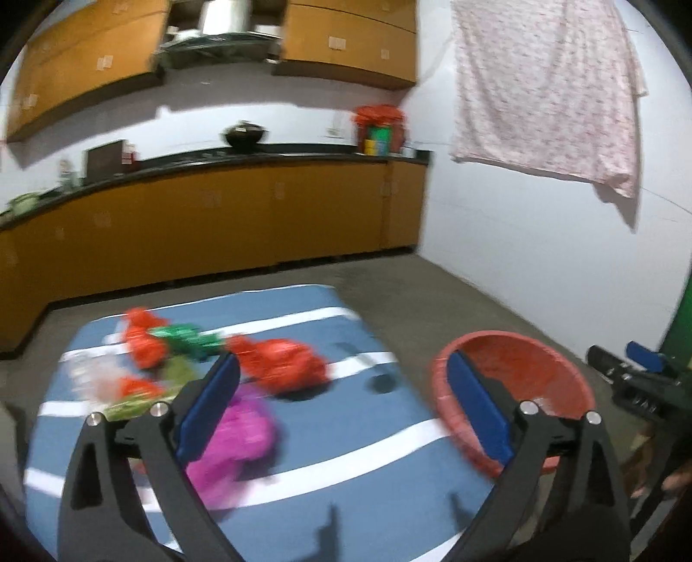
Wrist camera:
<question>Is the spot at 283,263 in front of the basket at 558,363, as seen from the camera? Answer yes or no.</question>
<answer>no</answer>
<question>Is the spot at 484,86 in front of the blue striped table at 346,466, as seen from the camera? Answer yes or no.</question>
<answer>no</answer>
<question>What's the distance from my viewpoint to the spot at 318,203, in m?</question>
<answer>The camera is 1.650 m from the spot at 318,203.</answer>
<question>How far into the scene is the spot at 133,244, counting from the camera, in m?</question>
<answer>The camera is 1.229 m from the spot at 133,244.</answer>
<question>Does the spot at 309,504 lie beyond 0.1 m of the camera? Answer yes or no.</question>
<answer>yes</answer>
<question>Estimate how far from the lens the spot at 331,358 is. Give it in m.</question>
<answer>About 0.353 m.</answer>
